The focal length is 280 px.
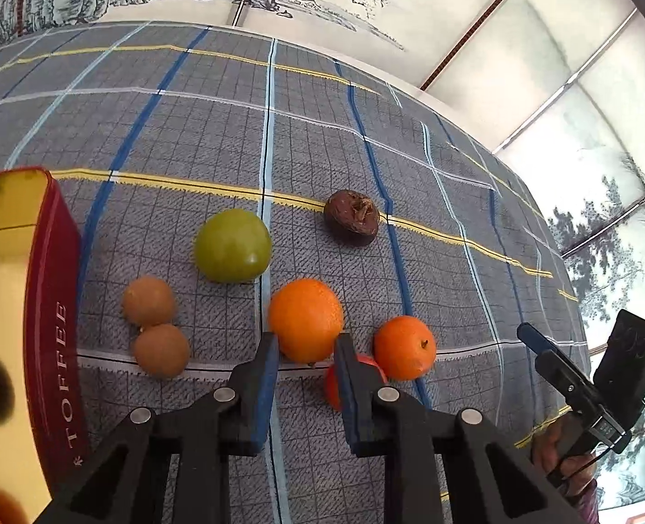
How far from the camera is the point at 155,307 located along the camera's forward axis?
4.05 inches

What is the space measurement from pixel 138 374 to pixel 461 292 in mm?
245

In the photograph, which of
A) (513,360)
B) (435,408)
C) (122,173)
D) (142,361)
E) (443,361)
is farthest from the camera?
(513,360)

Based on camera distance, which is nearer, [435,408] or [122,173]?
[122,173]

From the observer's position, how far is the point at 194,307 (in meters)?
0.127

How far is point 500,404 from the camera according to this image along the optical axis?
19.4 cm

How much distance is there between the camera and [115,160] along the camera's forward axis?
0.454 ft

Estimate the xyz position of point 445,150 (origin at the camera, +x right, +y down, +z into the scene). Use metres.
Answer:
(0.167, -0.149, 0.330)

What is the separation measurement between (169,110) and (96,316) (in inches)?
6.62

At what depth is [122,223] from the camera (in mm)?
126

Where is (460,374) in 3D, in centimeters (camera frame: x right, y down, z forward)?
(10.7, 8.5, 18.5)

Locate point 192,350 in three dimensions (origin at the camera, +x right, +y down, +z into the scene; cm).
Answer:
(-6.1, 4.2, 11.8)

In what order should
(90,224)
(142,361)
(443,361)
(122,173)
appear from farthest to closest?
(443,361), (122,173), (90,224), (142,361)

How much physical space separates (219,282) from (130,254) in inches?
2.09

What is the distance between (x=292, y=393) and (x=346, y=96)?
32.5cm

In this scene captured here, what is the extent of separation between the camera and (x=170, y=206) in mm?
144

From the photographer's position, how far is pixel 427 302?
0.200 meters

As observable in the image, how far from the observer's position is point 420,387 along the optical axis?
0.162 meters

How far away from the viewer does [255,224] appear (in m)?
0.127

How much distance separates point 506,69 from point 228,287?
0.905 meters

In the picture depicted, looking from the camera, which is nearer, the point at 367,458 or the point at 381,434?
the point at 381,434

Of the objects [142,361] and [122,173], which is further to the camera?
[122,173]

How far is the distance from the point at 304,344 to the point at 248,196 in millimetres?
103
